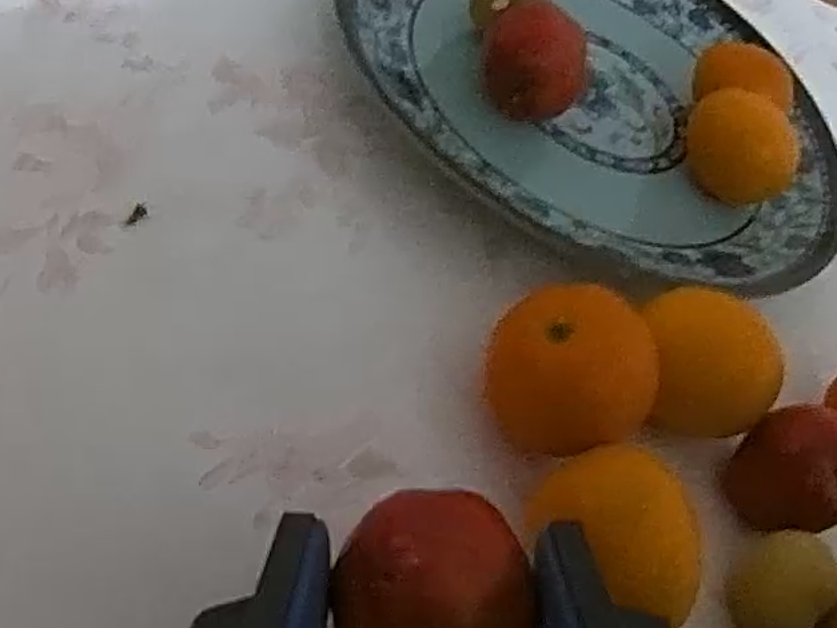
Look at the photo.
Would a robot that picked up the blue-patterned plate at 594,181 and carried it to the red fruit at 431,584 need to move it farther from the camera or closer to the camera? Closer.
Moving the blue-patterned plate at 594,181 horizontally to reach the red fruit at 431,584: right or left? Left.
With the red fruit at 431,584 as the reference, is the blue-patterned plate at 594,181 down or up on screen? Up.
